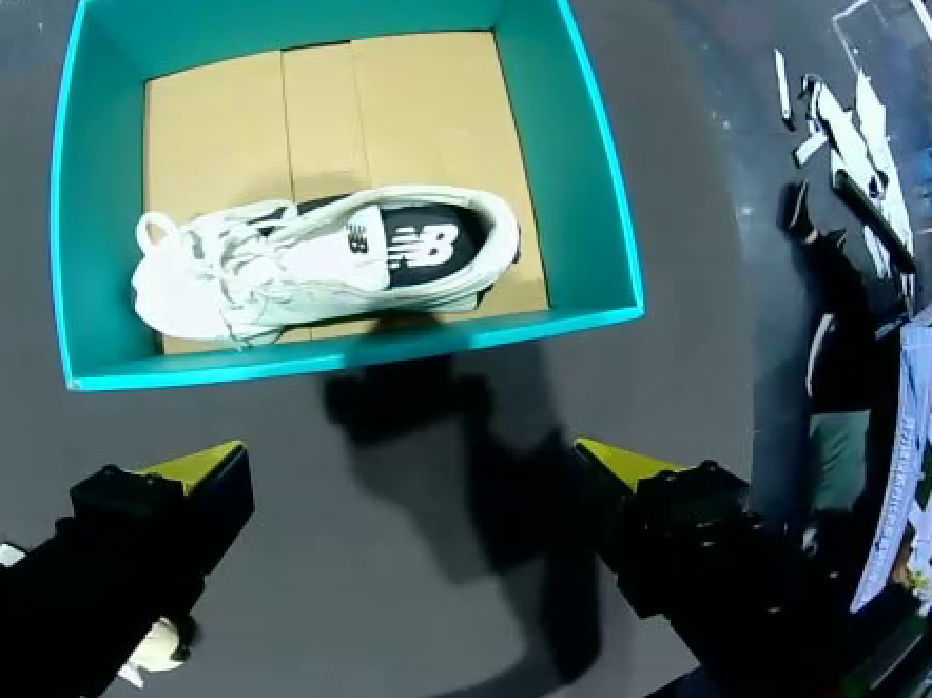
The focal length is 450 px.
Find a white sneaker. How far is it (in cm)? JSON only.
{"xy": [247, 273], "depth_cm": 27.7}
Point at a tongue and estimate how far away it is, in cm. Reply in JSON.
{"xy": [346, 256], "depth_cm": 27.1}
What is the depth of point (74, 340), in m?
0.22
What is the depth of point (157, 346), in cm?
35.0
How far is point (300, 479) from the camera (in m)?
0.36
